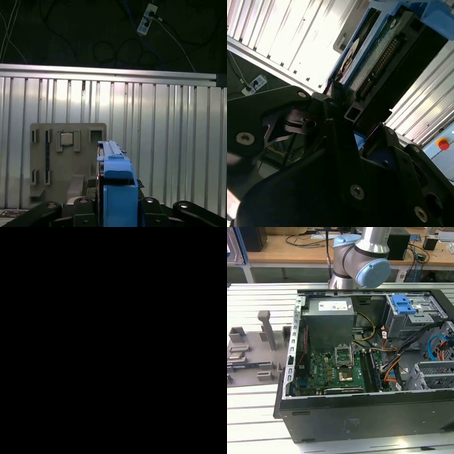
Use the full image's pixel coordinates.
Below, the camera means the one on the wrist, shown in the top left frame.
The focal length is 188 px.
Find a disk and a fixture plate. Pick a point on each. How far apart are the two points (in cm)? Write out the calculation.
Disk: pixel (116, 185), depth ≈ 11.8 cm
Fixture plate: pixel (69, 156), depth ≈ 50.7 cm
Difference in the image plane ≈ 11.6 cm
Depth difference = 50.7 - 11.8 = 38.9 cm
Total distance = sqrt(difference in the image plane^2 + depth difference^2) = sqrt(11.6^2 + 38.9^2) = 40.6 cm
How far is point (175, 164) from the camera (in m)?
0.526
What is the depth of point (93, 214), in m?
0.098
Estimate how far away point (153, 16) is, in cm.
138.8
